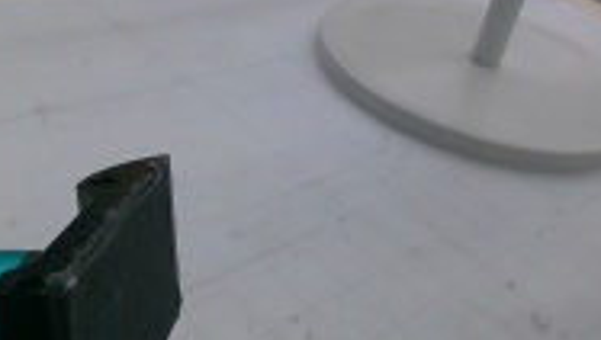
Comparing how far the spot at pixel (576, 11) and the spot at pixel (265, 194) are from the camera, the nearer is the spot at pixel (265, 194).
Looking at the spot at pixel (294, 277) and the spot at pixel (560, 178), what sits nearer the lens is the spot at pixel (294, 277).
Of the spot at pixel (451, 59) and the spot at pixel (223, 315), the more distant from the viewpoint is the spot at pixel (451, 59).
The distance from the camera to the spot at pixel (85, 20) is 407 mm.
